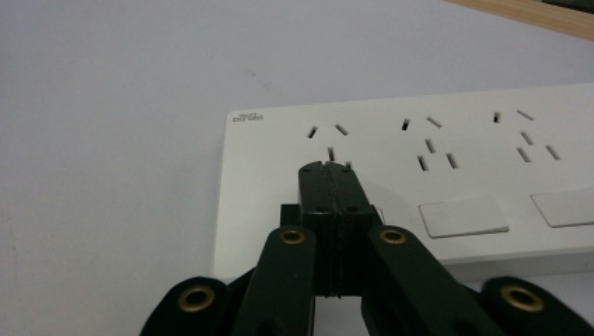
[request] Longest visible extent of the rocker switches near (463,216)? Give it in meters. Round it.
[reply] 0.03 meters
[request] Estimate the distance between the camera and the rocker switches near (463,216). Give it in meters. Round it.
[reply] 0.11 meters
